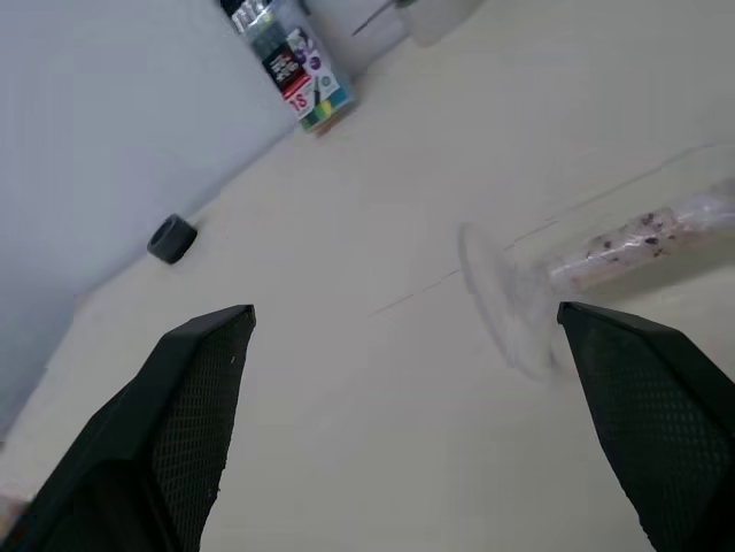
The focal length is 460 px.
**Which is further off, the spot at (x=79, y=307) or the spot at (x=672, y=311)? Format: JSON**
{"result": "spot at (x=79, y=307)"}

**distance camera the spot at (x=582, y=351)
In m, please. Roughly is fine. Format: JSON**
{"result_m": 0.09}

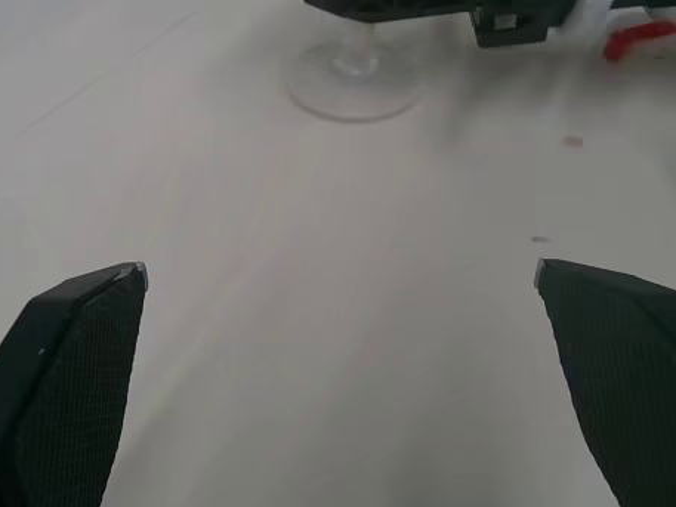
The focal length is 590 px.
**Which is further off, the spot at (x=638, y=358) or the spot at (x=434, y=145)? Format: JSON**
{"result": "spot at (x=434, y=145)"}

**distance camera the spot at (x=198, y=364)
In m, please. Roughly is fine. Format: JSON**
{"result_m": 0.19}

